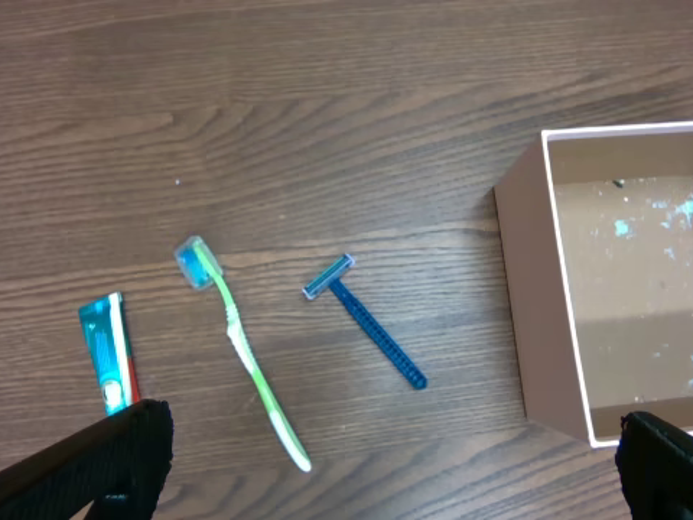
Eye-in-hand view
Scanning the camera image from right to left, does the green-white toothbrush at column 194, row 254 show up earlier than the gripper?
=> no
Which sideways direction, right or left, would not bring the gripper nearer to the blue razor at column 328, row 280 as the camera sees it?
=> right
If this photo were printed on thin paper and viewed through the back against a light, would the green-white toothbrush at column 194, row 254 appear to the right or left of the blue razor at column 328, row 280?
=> right
